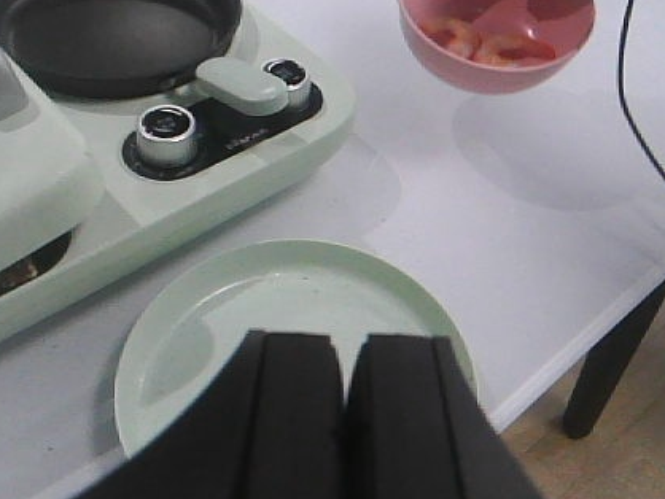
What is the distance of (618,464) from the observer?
129.9 cm

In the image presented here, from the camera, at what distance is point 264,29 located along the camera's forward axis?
536 mm

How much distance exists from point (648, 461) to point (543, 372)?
98.7 centimetres

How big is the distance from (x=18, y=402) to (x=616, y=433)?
3.784 feet

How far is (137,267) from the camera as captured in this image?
17.07 inches

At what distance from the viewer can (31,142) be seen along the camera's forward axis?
364 mm

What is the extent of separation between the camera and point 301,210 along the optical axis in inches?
20.10

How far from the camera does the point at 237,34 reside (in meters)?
0.529

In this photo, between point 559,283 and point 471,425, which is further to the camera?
point 559,283

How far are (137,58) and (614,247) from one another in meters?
0.337

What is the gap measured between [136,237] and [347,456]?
0.336 meters

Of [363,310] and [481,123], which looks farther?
[481,123]

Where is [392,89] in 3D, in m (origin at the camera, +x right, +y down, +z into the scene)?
(0.046, -0.124, 0.601)

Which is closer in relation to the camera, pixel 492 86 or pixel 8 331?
pixel 8 331

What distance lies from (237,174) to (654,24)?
17.94 inches

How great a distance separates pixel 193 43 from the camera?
1.720ft

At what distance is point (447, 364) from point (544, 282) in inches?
15.85

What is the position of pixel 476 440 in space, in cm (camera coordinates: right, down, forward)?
(1.6, 2.2, 8.9)

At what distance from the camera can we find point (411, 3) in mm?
531

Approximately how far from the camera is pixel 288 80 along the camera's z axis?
1.543ft

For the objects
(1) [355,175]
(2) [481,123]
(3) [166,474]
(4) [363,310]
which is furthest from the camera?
(2) [481,123]

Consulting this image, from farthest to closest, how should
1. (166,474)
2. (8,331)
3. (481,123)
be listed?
(481,123)
(8,331)
(166,474)

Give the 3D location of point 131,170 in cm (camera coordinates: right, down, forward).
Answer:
(-11.2, -4.4, 43.5)
